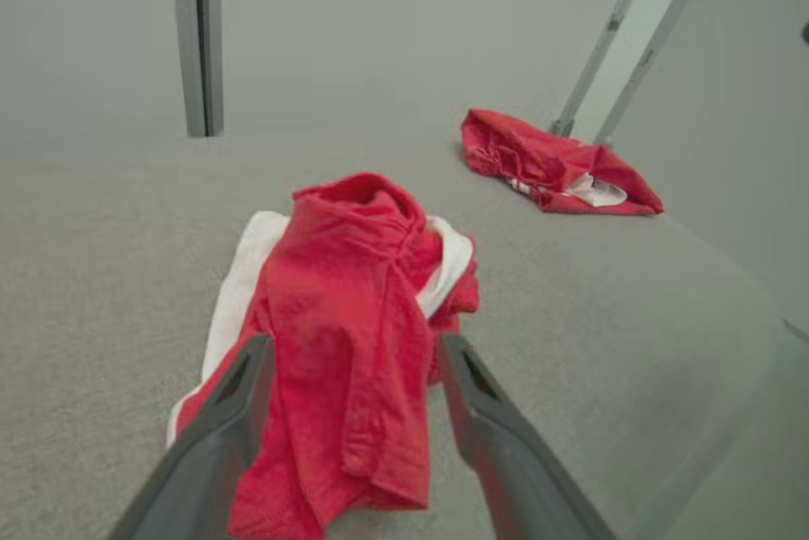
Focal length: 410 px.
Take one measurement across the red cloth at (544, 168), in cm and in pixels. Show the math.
True size ~ 24.5 cm
Edges: (463, 143), (662, 206)
Apparent size = sqrt((662 - 463)**2 + (206 - 143)**2) = 209 px
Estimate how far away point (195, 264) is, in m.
0.267
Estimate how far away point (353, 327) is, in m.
0.162
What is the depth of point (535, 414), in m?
0.249
